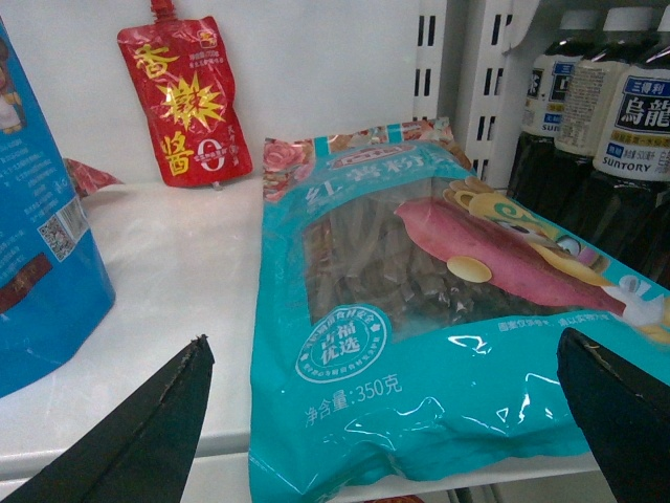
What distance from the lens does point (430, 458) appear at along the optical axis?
0.487ft

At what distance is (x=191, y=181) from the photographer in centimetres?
42.2

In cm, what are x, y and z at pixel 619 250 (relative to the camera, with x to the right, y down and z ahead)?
(21.5, -0.8, 33.0)

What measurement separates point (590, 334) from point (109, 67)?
1.459ft

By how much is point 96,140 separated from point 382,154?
0.29 metres

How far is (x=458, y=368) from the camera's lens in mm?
156

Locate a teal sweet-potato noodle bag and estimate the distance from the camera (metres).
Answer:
(439,314), 0.179 metres

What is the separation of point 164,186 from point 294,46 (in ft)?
0.63

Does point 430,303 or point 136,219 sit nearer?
point 430,303

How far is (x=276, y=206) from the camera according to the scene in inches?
13.36

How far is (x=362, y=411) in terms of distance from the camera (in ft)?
0.49

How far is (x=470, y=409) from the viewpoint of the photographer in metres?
0.14

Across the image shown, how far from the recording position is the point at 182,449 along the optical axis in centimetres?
8.4

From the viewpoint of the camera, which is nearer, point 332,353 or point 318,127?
point 332,353

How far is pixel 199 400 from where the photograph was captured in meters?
0.09

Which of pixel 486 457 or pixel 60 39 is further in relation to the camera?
pixel 60 39

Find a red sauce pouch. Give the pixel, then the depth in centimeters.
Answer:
[183,99], 40.1 centimeters

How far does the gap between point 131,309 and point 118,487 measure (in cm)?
21.5

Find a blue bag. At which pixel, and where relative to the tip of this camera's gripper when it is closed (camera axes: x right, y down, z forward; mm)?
[42,220], offset (-161, -43, 113)

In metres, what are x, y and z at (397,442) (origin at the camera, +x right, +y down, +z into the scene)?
(0.018, 0.061, 0.142)

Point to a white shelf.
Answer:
[179, 271]
